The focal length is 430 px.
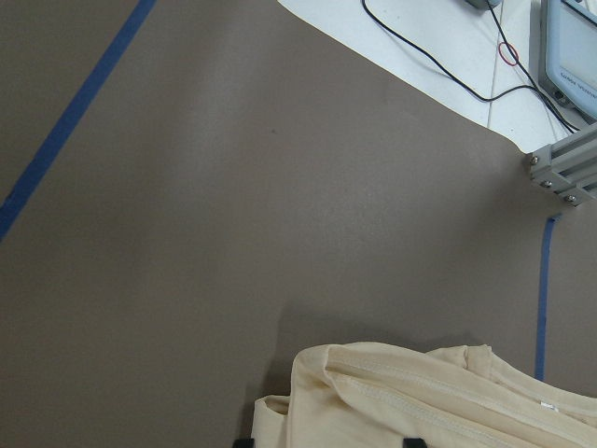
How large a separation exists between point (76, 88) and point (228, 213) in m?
0.124

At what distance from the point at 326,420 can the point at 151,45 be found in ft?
0.911

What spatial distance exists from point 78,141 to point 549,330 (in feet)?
1.309

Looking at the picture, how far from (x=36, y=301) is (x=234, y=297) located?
109mm

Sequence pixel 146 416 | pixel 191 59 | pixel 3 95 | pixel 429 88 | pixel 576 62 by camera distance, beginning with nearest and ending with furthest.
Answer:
pixel 146 416, pixel 3 95, pixel 191 59, pixel 429 88, pixel 576 62

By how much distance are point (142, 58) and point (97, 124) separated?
0.201 ft

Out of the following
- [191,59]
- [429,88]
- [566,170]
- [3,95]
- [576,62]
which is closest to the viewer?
[3,95]

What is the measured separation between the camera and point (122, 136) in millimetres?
277

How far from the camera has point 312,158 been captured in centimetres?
33.2

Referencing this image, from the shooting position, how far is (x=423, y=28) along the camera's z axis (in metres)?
0.604

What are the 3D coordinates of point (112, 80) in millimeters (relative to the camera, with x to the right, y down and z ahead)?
(-123, -96, 286)

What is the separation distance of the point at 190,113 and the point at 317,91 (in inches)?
4.30

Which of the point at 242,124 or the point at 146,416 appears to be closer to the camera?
the point at 146,416

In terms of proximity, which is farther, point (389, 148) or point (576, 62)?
point (576, 62)

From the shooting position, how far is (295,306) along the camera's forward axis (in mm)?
291

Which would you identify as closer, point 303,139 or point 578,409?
point 303,139

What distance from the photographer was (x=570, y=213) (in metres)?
0.437

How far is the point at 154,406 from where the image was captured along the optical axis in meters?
0.238

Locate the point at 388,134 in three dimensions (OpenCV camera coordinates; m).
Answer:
(0.077, -0.078, 0.371)

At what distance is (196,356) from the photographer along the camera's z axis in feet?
0.839

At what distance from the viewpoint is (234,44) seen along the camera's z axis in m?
0.334

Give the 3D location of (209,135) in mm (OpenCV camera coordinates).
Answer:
(-62, -63, 302)

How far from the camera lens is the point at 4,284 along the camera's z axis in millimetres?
228
